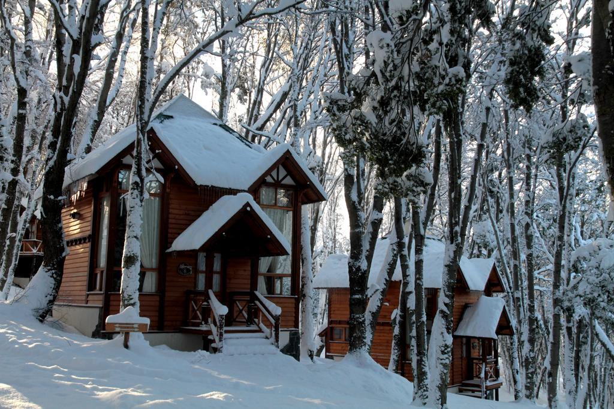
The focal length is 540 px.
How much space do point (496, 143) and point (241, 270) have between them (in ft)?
38.8

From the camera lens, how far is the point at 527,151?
59.8ft

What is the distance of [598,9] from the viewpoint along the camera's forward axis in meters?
5.74

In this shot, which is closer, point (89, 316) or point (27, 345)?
point (27, 345)

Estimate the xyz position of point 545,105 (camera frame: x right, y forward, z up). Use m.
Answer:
(7.11, 16.03, 2.94)

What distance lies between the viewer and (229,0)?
36.5ft

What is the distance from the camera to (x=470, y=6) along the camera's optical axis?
912 cm

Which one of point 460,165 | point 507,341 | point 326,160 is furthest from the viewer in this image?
point 507,341

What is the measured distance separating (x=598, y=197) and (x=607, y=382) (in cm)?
984

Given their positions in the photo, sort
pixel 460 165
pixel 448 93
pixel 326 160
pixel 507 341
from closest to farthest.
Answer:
pixel 448 93
pixel 460 165
pixel 326 160
pixel 507 341

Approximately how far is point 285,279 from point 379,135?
8.06 meters

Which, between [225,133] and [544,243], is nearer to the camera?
[225,133]

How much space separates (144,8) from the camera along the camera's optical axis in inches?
448

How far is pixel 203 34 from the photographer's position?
20984 millimetres

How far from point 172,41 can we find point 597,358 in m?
26.8

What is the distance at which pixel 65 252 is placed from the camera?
1366 centimetres

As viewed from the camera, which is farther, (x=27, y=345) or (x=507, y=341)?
(x=507, y=341)

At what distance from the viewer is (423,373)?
11.6 metres

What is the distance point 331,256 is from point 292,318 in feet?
26.5

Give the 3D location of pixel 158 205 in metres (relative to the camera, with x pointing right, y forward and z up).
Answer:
(-4.02, 14.59, -0.03)

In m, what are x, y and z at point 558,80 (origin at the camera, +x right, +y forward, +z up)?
(5.66, 12.12, 2.79)

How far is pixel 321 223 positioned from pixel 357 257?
25.0 meters

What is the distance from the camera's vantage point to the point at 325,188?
93.6 ft
